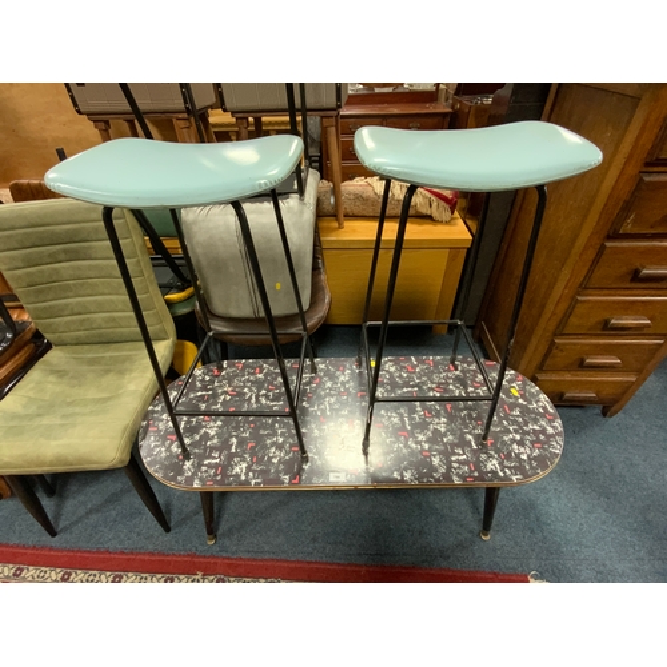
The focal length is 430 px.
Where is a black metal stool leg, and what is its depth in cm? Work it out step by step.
Location: (388, 311)
Opposite edges: (364, 452), (410, 186)
Size in pixels = sqrt((410 - 364)^2 + (452 - 186)^2) = 270 px
True size: about 58.0 cm
Distance = focal length * true size / size in pixels = 430 * 58.0 / 270 = 92.4 cm
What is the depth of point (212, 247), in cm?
140.8
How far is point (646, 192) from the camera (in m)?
1.17
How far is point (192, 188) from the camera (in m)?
0.77
